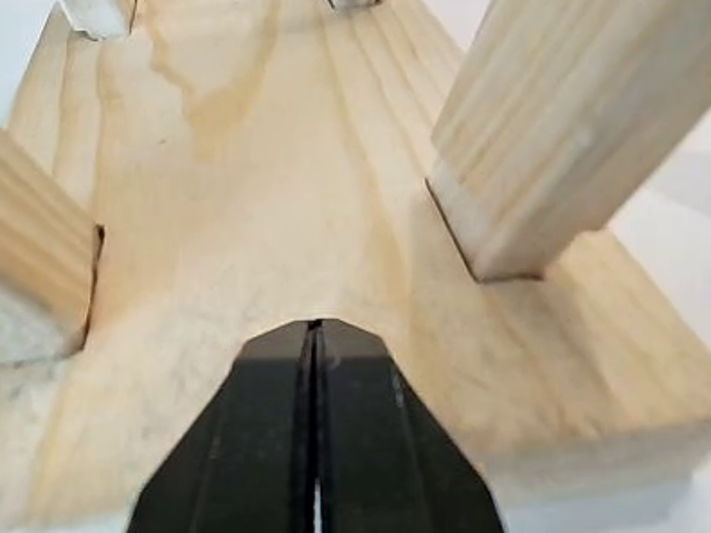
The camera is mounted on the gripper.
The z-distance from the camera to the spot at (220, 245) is 12.7 centimetres.
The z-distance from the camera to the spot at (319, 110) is 17.0 centimetres.
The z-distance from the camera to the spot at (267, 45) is 20.1 centimetres.
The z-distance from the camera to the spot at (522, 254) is 11.2 centimetres.
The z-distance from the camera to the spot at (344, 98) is 17.5 centimetres.
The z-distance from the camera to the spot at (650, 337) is 10.9 centimetres.
